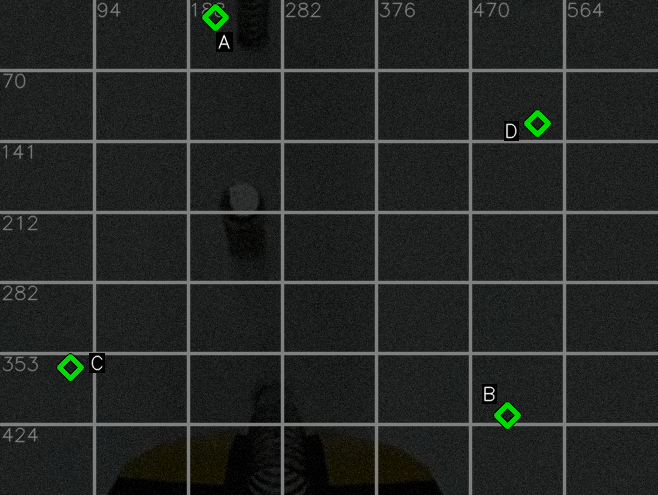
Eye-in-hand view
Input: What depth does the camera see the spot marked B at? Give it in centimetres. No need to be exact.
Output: 21 cm
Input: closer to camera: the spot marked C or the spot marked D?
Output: the spot marked C
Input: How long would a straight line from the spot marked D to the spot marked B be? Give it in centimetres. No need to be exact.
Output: 15 cm
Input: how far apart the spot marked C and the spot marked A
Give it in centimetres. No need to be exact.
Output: 19 cm
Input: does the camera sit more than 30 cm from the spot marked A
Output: no
